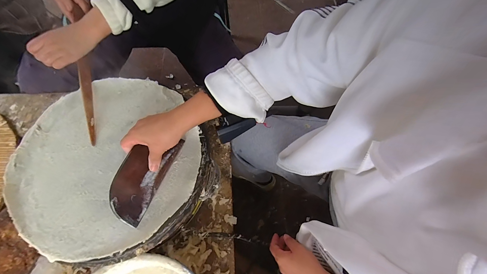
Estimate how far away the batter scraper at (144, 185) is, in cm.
39.9
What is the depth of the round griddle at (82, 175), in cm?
45.0
